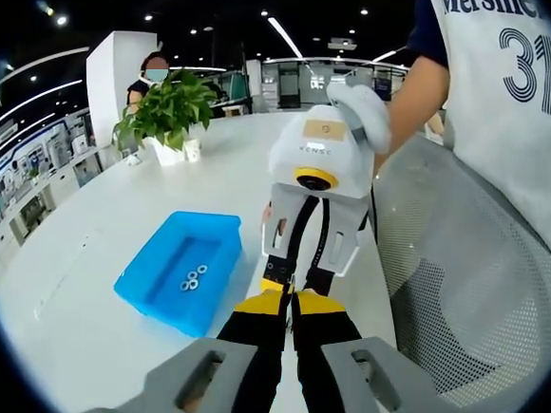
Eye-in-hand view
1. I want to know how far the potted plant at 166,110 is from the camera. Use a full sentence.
The z-distance from the camera to the potted plant at 166,110 is 47.8 centimeters.
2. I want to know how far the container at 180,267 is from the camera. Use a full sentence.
The z-distance from the camera to the container at 180,267 is 26.1 centimeters.
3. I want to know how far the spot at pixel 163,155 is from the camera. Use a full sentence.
The z-distance from the camera to the spot at pixel 163,155 is 64.1 centimeters.
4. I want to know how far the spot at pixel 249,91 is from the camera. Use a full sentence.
The z-distance from the camera to the spot at pixel 249,91 is 168.3 centimeters.
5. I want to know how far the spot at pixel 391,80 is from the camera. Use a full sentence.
The z-distance from the camera to the spot at pixel 391,80 is 413.8 centimeters.
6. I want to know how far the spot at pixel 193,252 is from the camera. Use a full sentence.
The z-distance from the camera to the spot at pixel 193,252 is 28.8 centimeters.
